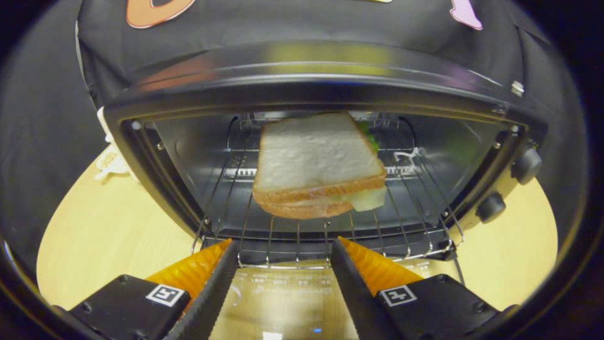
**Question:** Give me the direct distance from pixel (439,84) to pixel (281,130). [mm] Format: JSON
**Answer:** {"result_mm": 151}

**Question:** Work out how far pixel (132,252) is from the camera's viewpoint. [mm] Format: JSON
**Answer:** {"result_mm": 181}

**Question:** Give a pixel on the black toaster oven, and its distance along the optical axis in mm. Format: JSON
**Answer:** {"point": [320, 90], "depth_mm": 77}

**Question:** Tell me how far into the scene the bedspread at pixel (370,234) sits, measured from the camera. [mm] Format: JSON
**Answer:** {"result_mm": null}

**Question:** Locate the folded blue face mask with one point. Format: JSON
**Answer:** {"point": null}

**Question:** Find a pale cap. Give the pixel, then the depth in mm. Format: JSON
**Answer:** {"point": null, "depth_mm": null}

